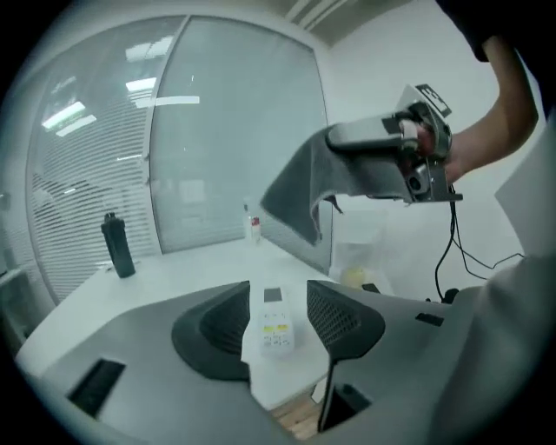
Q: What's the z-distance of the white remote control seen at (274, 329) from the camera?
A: 14.8 centimetres
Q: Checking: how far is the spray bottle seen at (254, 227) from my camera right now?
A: 51.1 centimetres
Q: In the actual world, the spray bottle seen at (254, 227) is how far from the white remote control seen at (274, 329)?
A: 39.5 centimetres
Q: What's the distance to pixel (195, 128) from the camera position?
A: 46.9 centimetres
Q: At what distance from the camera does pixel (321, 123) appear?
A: 81.9 centimetres
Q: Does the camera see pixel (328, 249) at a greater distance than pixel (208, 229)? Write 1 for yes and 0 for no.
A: 1
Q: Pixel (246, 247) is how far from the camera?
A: 51.5 centimetres
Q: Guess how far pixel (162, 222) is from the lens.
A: 46.6 centimetres
